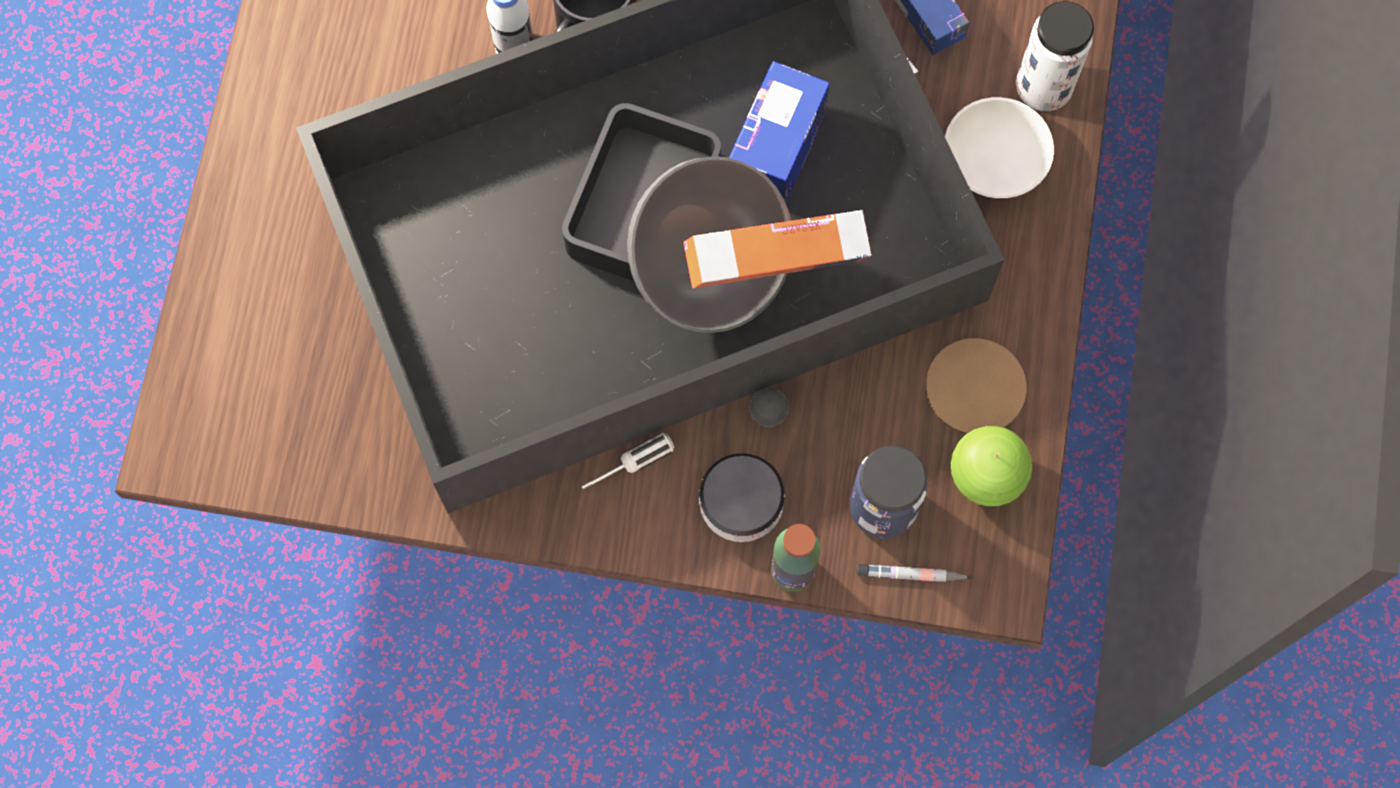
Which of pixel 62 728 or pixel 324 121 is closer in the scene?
pixel 324 121

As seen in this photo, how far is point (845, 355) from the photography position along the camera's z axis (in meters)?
2.134

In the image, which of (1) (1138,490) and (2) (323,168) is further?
(1) (1138,490)

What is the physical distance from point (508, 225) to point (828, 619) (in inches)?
32.18

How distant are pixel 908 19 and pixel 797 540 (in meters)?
0.639

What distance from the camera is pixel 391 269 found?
2.165 metres

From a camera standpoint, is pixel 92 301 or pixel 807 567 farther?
pixel 92 301

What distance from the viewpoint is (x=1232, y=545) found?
2032mm

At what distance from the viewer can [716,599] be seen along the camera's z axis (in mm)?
2740

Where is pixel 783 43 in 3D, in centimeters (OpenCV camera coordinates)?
(9.0, -37.9, 224.1)

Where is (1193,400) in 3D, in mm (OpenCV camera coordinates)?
(561, 7, 2356)

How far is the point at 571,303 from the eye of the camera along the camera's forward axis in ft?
7.066

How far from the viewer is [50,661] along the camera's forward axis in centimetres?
271.7

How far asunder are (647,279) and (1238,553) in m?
0.638

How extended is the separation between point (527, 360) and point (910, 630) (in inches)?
32.39

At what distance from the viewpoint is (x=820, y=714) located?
269.5cm

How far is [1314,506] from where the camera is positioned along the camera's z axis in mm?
1740

